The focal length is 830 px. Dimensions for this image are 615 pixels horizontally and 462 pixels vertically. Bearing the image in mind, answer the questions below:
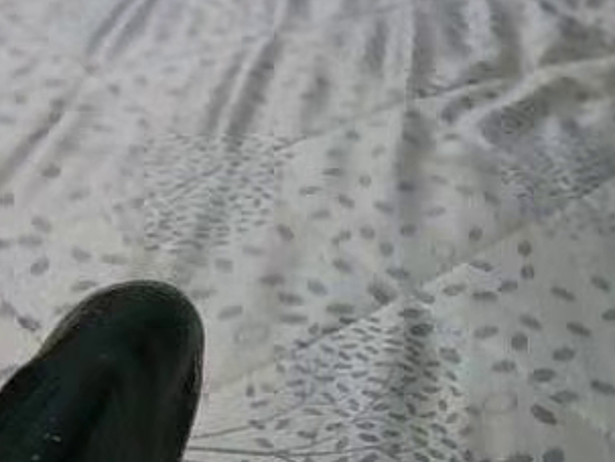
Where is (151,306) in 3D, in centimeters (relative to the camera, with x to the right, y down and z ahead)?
(-1.7, 0.9, 9.5)

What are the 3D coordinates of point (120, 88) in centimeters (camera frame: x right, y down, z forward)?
(-7.9, -6.1, 37.3)

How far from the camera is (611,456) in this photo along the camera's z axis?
21.4 cm

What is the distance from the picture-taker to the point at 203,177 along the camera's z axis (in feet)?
1.046

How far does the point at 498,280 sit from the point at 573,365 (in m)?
0.044

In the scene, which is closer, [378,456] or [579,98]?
[378,456]

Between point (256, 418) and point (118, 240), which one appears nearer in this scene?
point (256, 418)

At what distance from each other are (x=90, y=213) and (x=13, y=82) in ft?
0.342

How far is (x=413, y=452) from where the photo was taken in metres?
0.213

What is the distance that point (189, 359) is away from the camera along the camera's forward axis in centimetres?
10.1

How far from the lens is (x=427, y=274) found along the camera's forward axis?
0.277 m

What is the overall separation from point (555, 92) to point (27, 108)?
24.0 centimetres

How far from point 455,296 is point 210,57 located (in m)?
0.193

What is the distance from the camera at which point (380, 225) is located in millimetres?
299

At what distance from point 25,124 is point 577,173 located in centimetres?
22.3

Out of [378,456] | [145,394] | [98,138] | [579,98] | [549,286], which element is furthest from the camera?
[579,98]

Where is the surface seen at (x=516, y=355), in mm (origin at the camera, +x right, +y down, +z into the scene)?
(64, 38, 246)

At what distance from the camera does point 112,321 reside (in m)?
0.088

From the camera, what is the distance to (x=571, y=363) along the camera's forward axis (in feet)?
0.799

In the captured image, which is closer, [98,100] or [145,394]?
[145,394]

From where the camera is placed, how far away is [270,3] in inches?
18.35

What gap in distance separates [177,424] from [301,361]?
0.144 meters

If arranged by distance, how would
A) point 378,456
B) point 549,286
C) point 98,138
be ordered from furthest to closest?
1. point 98,138
2. point 549,286
3. point 378,456
